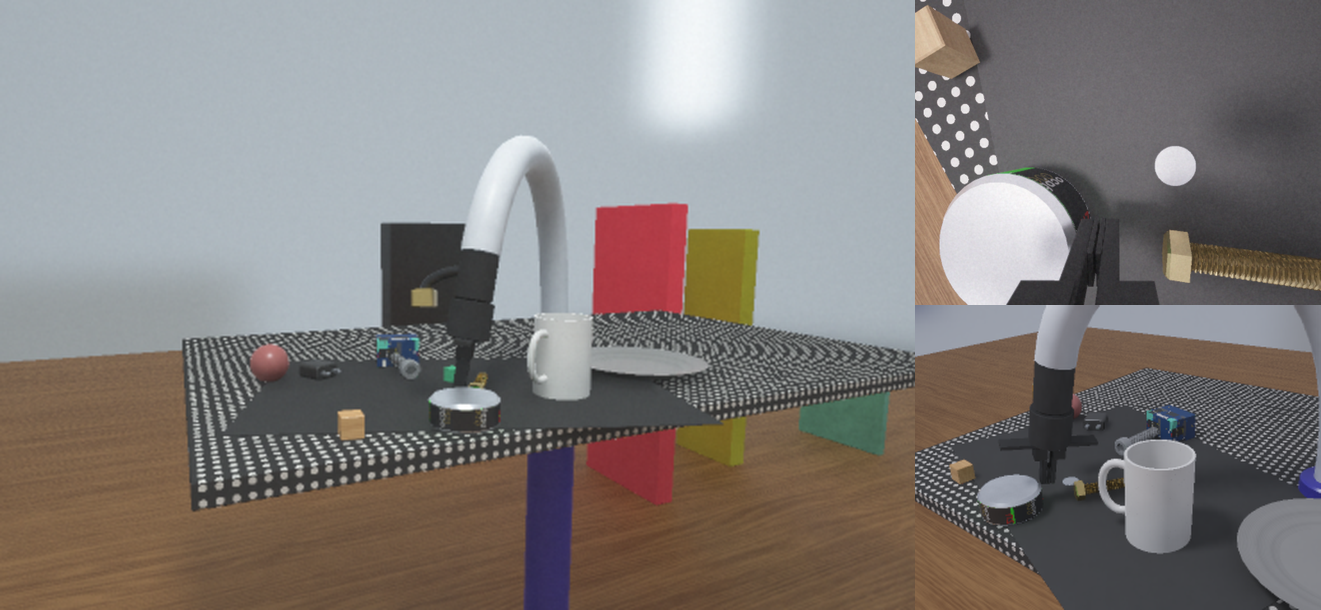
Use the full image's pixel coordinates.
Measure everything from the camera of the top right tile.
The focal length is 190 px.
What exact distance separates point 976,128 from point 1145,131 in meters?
0.12

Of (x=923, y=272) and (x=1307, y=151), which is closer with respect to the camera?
(x=1307, y=151)

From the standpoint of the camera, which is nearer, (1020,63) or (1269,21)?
(1269,21)

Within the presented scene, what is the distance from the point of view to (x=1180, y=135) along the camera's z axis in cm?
12.3

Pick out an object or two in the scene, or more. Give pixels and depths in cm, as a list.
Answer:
- block [942,44]: 11.3 cm
- coin [1175,165]: 12.2 cm
- bolt [1237,263]: 10.4 cm
- can [1008,233]: 10.3 cm

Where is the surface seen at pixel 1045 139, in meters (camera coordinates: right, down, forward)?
(-0.051, -0.009, 0.135)

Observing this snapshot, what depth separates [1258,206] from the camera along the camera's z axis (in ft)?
0.39

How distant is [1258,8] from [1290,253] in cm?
14.7

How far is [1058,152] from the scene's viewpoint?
134 millimetres

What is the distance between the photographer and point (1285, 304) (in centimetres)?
11.9

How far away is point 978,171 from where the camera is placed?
0.14 m

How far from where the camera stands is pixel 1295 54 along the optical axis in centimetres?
11.2

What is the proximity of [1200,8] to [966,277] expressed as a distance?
0.680 feet

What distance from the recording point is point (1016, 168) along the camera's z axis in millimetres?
139

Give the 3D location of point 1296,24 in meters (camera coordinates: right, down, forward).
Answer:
(0.103, -0.074, 0.111)

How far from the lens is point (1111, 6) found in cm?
12.4

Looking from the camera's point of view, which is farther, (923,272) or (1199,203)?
(923,272)
